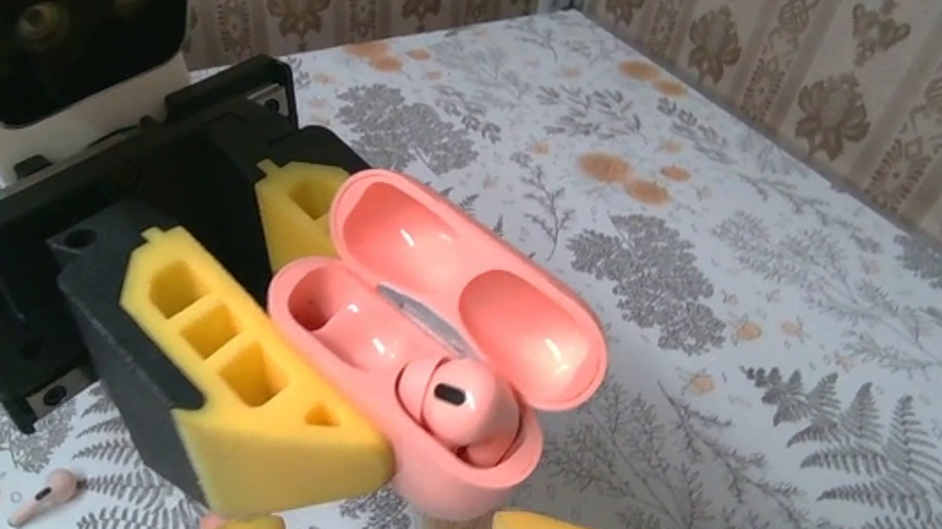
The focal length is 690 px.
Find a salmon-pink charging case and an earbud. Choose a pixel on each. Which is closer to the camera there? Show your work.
Salmon-pink charging case: at (403, 238), depth ≈ 13.6 cm
Earbud: at (470, 408), depth ≈ 11.5 cm
Comparison: 11.5 < 13.6
Closer: earbud
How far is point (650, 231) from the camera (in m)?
0.483
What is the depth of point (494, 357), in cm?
12.8
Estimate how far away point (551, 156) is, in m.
0.550
